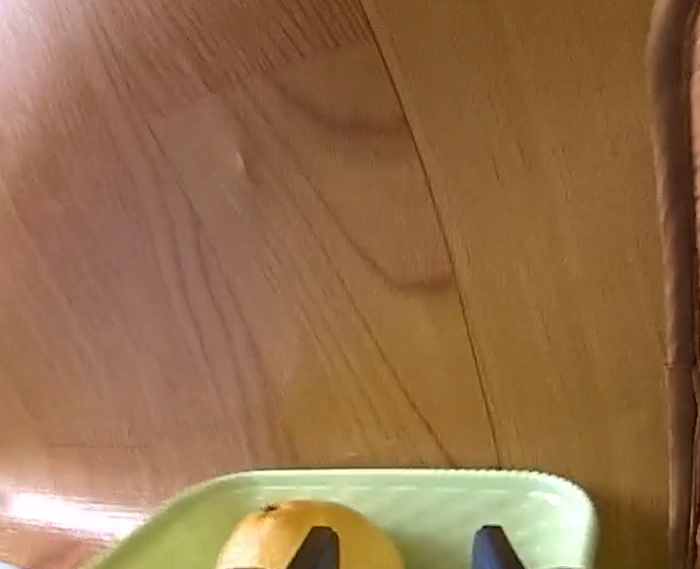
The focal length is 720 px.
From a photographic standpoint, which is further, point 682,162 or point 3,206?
point 3,206

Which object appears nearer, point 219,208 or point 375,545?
point 375,545

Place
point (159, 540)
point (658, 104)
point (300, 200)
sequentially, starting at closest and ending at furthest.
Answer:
point (658, 104), point (300, 200), point (159, 540)

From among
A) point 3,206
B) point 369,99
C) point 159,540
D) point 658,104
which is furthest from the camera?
point 3,206

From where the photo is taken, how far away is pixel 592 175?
0.650 ft

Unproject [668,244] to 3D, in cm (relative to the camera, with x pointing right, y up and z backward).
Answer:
(8.9, 1.3, -18.8)

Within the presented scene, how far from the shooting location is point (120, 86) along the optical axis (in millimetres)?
246

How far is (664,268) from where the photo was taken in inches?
7.62

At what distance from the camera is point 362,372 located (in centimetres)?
26.5

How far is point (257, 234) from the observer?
0.257 metres

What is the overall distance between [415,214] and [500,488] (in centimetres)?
9.8

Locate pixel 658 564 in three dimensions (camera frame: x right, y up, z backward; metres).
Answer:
(0.104, -0.093, -0.214)

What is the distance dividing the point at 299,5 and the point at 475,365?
131 millimetres

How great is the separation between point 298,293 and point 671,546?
0.158 meters

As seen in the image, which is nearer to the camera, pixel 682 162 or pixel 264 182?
pixel 682 162

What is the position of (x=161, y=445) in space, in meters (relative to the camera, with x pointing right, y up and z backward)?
(-0.091, -0.075, -0.331)

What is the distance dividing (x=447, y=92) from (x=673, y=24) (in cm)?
6.8

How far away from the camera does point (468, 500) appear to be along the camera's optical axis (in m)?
0.243

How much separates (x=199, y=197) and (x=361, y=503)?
0.130 m

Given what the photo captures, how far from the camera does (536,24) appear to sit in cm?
18.5

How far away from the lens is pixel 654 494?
21.8 cm

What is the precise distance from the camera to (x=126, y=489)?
0.352m

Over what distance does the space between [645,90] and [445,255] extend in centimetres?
8.3
